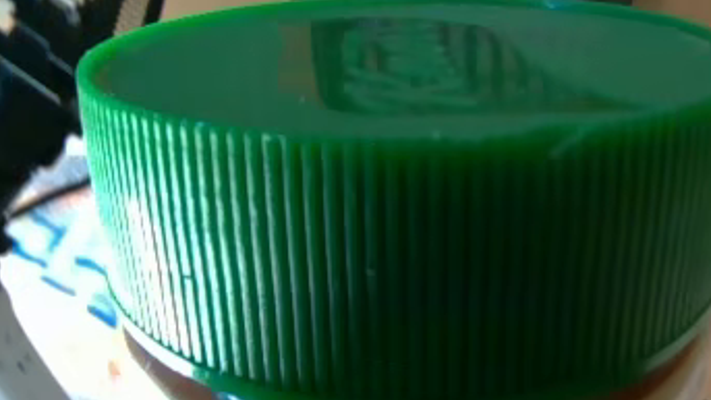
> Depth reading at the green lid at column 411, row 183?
~4.8 centimetres
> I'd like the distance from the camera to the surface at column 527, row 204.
~4.9 centimetres
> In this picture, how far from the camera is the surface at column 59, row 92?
~38.9 centimetres
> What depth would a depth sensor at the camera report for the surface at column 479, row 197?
~4.8 centimetres
